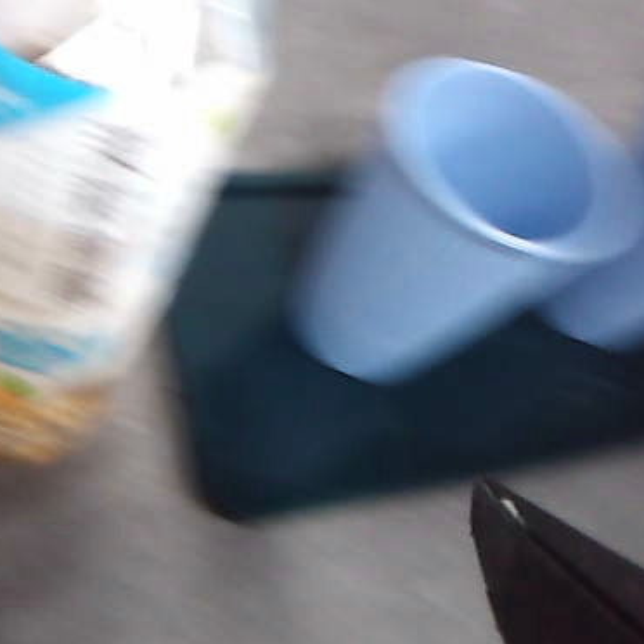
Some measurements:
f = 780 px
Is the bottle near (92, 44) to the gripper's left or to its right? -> left
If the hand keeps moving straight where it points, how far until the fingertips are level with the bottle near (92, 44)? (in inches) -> ~1.6 in
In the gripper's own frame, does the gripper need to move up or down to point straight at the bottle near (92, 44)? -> up
